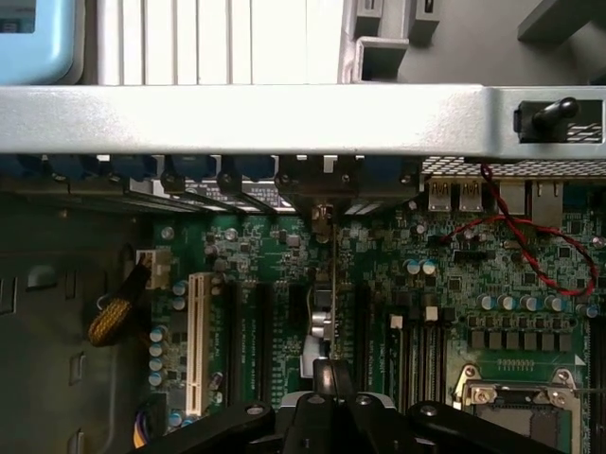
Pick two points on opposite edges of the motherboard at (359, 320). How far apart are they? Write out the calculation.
Physical span ≈ 27.5 cm
Opposite edges: (152, 308), (591, 334)
Span in pixels = sqrt((591 - 152)^2 + (334 - 308)^2) = 440 px
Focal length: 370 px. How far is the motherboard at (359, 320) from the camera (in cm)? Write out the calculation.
Depth = focal length * physical span / span in pixels = 370 * 27.5 / 440 = 23.1 cm
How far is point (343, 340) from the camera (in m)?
0.23
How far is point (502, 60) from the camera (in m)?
0.25
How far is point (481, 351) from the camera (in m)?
0.23
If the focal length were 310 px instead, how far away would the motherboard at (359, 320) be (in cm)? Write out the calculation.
Depth = focal length * physical span / span in pixels = 310 * 27.5 / 440 = 19.4 cm
